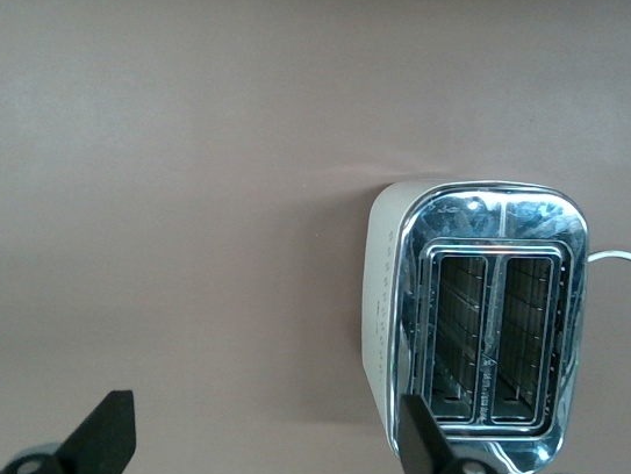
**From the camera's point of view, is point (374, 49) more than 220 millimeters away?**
yes

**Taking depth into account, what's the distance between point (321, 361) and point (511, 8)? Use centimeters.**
about 45.7 centimeters

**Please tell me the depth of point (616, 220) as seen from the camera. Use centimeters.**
about 53.6 centimeters

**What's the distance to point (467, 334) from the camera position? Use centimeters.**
about 37.8 centimeters

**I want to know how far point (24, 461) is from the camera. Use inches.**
about 4.1 inches

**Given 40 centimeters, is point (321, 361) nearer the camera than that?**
no

